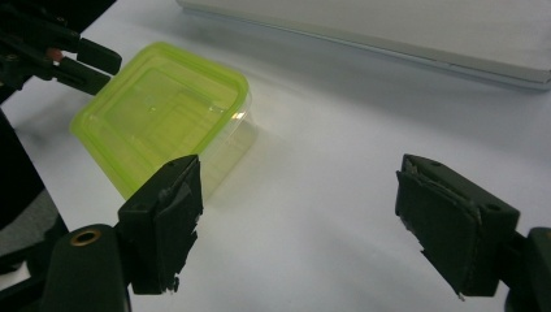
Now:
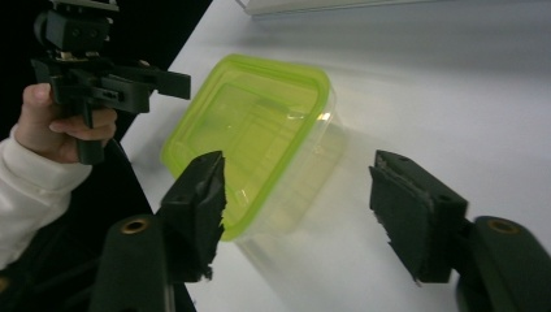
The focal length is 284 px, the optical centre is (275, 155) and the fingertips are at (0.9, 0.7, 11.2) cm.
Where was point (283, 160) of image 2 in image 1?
[201, 144]
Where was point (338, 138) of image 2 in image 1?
[248, 133]
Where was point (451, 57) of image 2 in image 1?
[338, 86]
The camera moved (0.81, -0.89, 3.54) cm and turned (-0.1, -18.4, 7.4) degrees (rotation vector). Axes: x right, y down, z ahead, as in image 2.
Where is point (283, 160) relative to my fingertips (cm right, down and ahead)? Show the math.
Match in image 1: (201, 144)
Lens distortion: small
With the camera's turn undone = (201, 144) rotated by (0.1, 18.4, -7.4) degrees = (293, 147)
Shift in y = 147 - 160 = -13 px
Pixels from centre = 147 - 155 = -8 px
Depth = (focal length * move down - pixels from centre * move ahead) / shift = (284 * (-0.89) - (-8) * 3.54) / (-13) = (-252.76 - (-28.32)) / (-13) = -224.44 / (-13) = 17.3 cm
Right of the camera = (x - centre x) * depth / focal length = (283 - 275) * 17.3 / 284 = 0.5 cm
Down from the camera = (y - centre y) * depth / focal length = (160 - 155) * 17.3 / 284 = 0.3 cm
Offset = (right, down, depth) - fingertips = (0.5, 0.3, 17.3) - (0.9, 0.7, 11.2) = (-0.4, -0.4, 6.1) cm
If I closed now, would that point be between the fingertips? no
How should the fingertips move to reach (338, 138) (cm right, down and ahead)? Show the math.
Match in image 1: (248, 133)
Lens distortion: small
With the camera's turn undone = (248, 133) rotated by (0.1, 18.4, -7.4) degrees = (337, 130)
Shift in y = 130 - 138 = -8 px, too small to triangulate
Estimated depth: about 19.4 cm
Right of the camera = (x - centre x) * depth / focal length = (338 - 275) * 19.4 / 284 = 4.3 cm
Down from the camera = (y - centre y) * depth / focal length = (138 - 155) * 19.4 / 284 = -1.2 cm
Offset = (right, down, depth) - fingertips = (4.3, -1.2, 19.4) - (0.9, 0.7, 11.2) = (3.4, -1.9, 8.2) cm
If I closed now, would that point be between the fingertips? no
